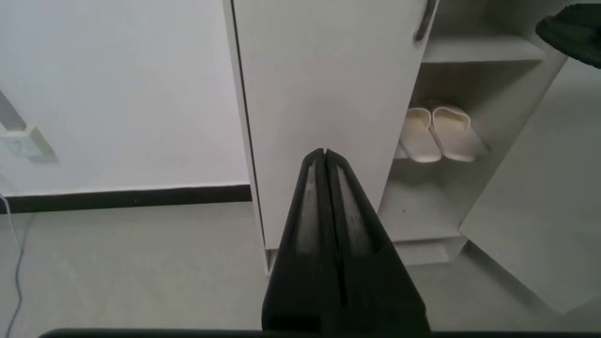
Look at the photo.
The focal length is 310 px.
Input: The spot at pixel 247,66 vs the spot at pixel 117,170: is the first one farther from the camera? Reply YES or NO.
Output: NO
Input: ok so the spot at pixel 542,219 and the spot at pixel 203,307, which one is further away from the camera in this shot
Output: the spot at pixel 203,307
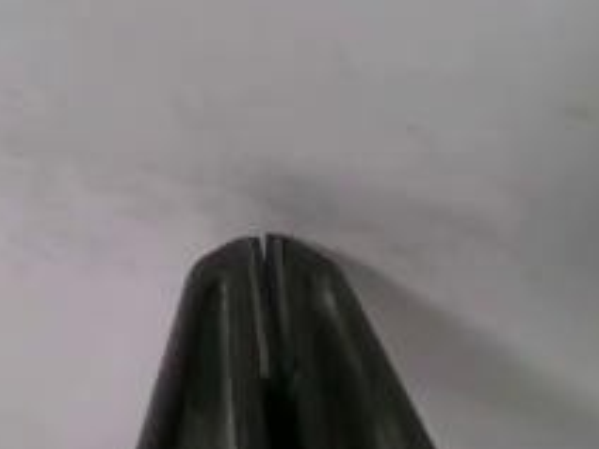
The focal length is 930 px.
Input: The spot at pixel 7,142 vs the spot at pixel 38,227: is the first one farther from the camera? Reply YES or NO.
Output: NO
